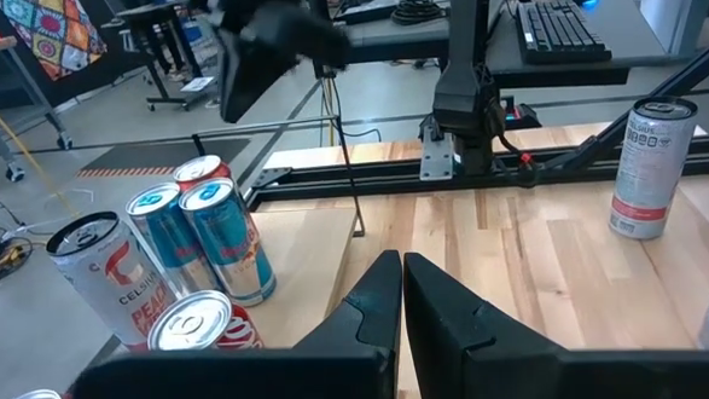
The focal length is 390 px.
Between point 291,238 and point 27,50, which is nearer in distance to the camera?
point 291,238

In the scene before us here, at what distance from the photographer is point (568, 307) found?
15.54 inches

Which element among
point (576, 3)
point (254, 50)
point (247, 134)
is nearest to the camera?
point (254, 50)

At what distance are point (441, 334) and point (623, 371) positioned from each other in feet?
0.12

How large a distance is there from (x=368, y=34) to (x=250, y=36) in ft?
2.37

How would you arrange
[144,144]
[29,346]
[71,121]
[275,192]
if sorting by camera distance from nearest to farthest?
[275,192] → [29,346] → [144,144] → [71,121]

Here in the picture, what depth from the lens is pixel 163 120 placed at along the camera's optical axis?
3850 mm

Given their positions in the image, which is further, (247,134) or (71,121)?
(71,121)

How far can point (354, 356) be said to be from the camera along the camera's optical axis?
0.04 m

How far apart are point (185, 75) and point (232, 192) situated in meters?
4.71

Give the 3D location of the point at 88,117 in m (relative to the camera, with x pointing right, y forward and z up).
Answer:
(-2.937, 4.370, 0.901)

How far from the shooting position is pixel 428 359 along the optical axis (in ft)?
0.25

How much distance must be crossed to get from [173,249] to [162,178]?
2726 mm

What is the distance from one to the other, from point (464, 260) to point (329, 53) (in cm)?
31.9

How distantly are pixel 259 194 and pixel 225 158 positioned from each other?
237.8 centimetres

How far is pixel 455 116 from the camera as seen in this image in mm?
530

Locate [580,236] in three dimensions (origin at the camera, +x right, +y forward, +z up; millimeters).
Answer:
(278, 471, -46)

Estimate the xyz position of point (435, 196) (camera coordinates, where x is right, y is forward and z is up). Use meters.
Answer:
(0.125, 0.600, 0.005)

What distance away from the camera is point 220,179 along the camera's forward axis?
1.284ft

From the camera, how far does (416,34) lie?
2.842 ft

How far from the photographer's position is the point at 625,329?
0.36m

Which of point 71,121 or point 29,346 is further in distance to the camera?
point 71,121

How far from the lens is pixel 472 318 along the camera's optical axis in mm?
67
